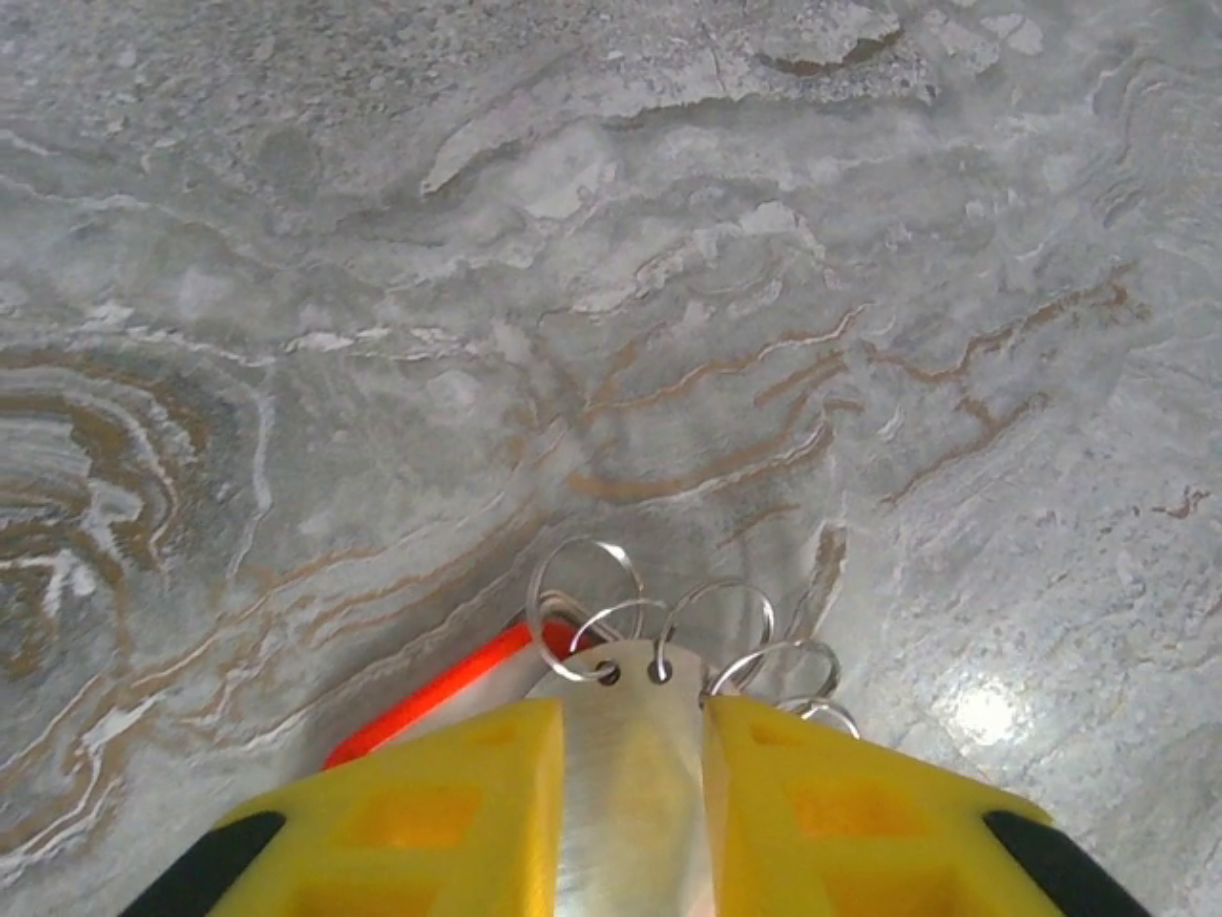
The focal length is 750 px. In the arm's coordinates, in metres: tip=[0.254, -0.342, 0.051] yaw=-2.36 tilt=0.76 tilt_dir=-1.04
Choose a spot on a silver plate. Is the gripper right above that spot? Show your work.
Silver plate: pixel (634, 841)
Where the gripper would land: (592, 729)
Offset right in the image: about 0.008 m
Offset up in the image: about -0.016 m
Image right, in the arm's axes = (cos(yaw), sin(yaw)) = (cos(-2.36), sin(-2.36)) = (-0.710, -0.704)
Image up, in the arm's axes = (-sin(yaw), cos(yaw)) = (0.704, -0.710)
Move = offset right * image right + offset up * image up = 0.008 * (-0.710, -0.704) + (-0.016) * (0.704, -0.710) = (-0.017, 0.006) m
Goal = tip + move = (0.254, -0.342) + (-0.017, 0.006) = (0.237, -0.336) m
Distance to move = sqrt((-0.017)^2 + 0.006^2) = 0.018 m
Lined up (within 0.02 m)? 0.018 < 0.02, so yes
